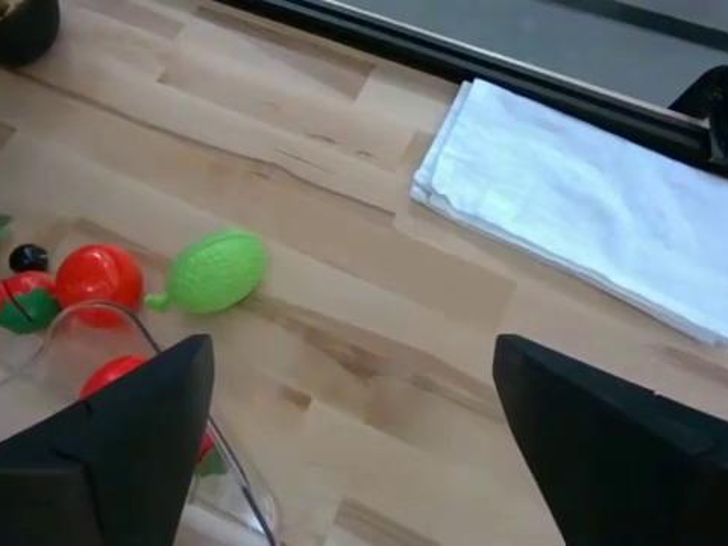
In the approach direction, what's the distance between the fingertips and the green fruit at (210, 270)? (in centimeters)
19.6 cm ahead.

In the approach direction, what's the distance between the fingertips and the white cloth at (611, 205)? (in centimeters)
25.0 cm ahead.

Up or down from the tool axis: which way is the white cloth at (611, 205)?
It's down.

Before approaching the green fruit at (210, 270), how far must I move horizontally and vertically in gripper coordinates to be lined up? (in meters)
You'd move 0.080 m left and 0.053 m down.

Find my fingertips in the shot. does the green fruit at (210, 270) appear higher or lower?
The green fruit at (210, 270) is higher in the shot.

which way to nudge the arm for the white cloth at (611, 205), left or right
Should be right.

